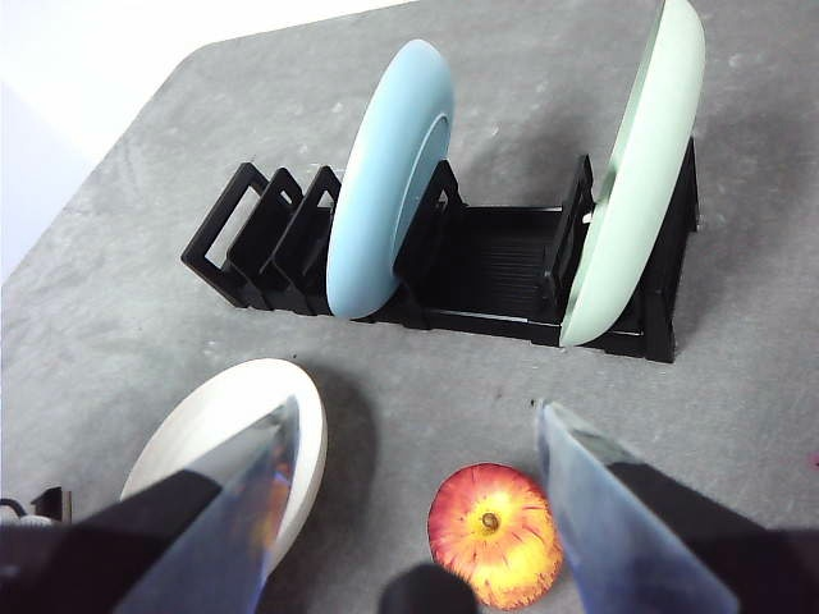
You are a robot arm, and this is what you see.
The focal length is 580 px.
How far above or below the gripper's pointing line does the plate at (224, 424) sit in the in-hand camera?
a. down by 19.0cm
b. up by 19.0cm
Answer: a. down by 19.0cm
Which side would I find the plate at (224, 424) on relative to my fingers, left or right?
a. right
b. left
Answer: b. left
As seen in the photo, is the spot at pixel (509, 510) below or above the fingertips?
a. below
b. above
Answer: a. below
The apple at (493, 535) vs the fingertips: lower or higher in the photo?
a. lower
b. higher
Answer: a. lower
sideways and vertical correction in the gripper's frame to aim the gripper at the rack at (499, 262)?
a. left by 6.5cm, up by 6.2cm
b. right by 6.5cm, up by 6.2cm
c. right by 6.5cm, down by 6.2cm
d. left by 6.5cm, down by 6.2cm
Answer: c. right by 6.5cm, down by 6.2cm
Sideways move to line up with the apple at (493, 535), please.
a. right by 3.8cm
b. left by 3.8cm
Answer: a. right by 3.8cm
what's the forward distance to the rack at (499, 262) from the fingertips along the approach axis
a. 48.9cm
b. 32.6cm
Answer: b. 32.6cm
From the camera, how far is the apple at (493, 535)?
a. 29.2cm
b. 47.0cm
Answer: a. 29.2cm
